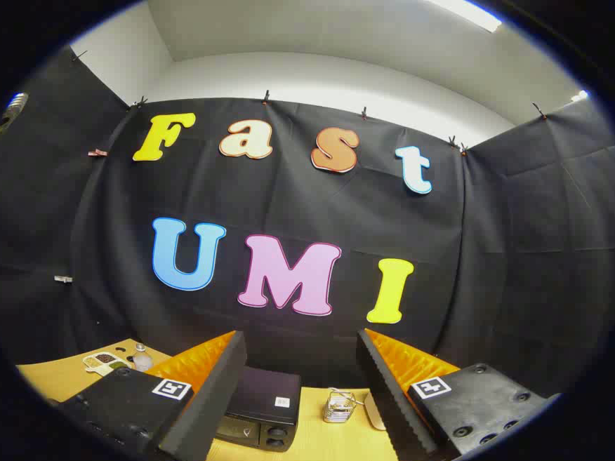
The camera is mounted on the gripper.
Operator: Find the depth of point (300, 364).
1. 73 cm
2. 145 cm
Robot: 1.
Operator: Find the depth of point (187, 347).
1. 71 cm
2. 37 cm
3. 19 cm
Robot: 1.
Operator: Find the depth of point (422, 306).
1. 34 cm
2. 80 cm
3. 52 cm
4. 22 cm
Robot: 2.
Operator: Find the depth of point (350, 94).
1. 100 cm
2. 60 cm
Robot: 1.
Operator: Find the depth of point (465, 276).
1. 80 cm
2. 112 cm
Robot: 1.
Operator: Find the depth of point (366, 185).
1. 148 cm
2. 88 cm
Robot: 2.
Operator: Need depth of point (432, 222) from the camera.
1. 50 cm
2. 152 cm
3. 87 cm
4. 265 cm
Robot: 3.
